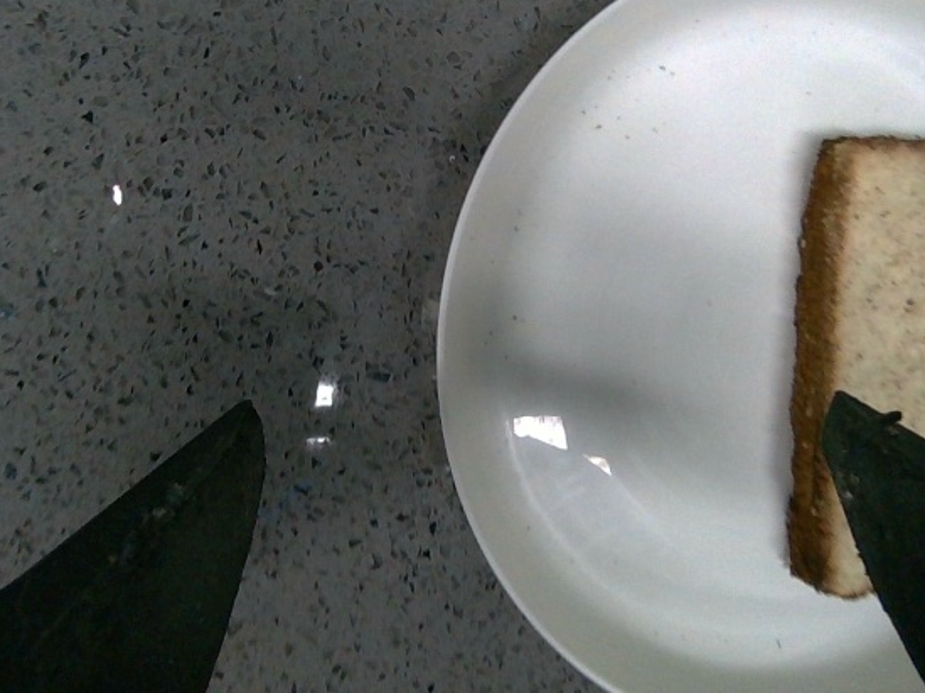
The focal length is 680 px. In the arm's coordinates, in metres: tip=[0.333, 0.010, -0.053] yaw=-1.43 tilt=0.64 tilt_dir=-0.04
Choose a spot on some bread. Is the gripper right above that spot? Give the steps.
Bread: pixel (912, 341)
Where the gripper would land: (487, 404)
Error right in the picture ≈ 0.100 m
Error up in the picture ≈ 0.017 m
Picture right, in the arm's axes = (cos(yaw), sin(yaw)) = (cos(-1.43), sin(-1.43)) = (0.140, -0.990)
Picture up, in the arm's axes = (-sin(yaw), cos(yaw)) = (0.990, 0.140)
Move = error right × picture right + error up × picture up = 0.100 × (0.140, -0.990) + 0.017 × (0.990, 0.140) = (0.031, -0.097) m
New position = tip + move = (0.333, 0.010) + (0.031, -0.097) = (0.364, -0.087) m
Length of the move = √(0.031² + (-0.097)²) = 0.102 m
Lined up (within 0.02 m)? 0.102 ≥ 0.02, so no
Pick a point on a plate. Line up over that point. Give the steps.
Plate: pixel (642, 221)
Where the gripper would land: (487, 404)
Error right in the picture ≈ 0.038 m
Error up in the picture ≈ 0.044 m
Picture right, in the arm's axes = (cos(yaw), sin(yaw)) = (cos(-1.43), sin(-1.43)) = (0.140, -0.990)
Picture up, in the arm's axes = (-sin(yaw), cos(yaw)) = (0.990, 0.140)
Move = error right × picture right + error up × picture up = 0.038 × (0.140, -0.990) + 0.044 × (0.990, 0.140) = (0.049, -0.031) m
New position = tip + move = (0.333, 0.010) + (0.049, -0.031) = (0.382, -0.021) m
Length of the move = √(0.049² + (-0.031)²) = 0.058 m
Lined up already (within 0.02 m)? 0.058 ≥ 0.02, so no
